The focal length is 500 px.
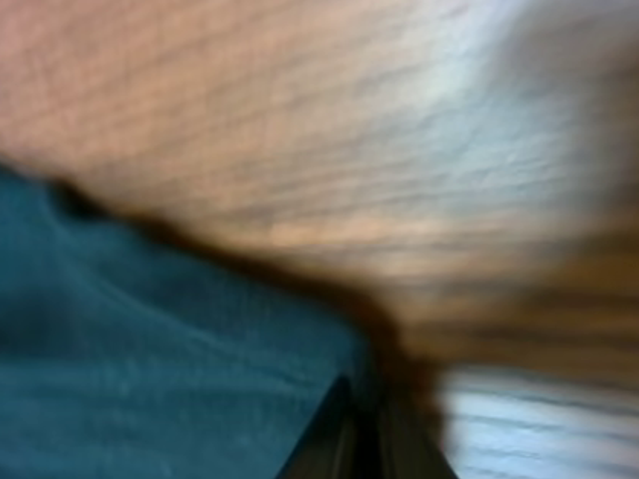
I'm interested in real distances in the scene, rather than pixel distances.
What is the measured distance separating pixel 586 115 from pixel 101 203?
0.379 feet

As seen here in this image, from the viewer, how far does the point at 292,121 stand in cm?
10.0

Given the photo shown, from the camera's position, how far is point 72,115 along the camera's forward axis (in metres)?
0.129

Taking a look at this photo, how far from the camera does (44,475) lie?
184 millimetres

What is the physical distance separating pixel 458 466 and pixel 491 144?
71mm

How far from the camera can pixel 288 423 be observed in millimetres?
118

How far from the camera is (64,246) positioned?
13.8cm

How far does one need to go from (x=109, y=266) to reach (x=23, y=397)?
7.4 cm

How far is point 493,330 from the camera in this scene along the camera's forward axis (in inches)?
3.70

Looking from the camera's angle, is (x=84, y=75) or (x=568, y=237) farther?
(x=84, y=75)

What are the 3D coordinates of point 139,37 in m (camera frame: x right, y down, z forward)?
(-0.039, -0.045, 0.112)

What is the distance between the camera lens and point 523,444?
98 millimetres

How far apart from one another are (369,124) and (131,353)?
0.297 ft

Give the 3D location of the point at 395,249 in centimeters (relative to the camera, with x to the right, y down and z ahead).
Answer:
(1.6, 0.2, 9.8)

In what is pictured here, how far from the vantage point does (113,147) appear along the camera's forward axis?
0.412 ft

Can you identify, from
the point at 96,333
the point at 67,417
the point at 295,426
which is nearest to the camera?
the point at 295,426

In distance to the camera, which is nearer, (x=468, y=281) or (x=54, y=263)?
(x=468, y=281)

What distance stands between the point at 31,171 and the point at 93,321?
1.76 inches

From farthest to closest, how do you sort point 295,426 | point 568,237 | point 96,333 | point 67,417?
point 67,417
point 96,333
point 295,426
point 568,237

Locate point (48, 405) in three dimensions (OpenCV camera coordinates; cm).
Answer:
(-8.5, 5.2, 16.6)

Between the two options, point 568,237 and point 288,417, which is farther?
point 288,417

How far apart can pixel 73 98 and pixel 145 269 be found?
0.046 meters

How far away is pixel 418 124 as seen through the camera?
89 millimetres
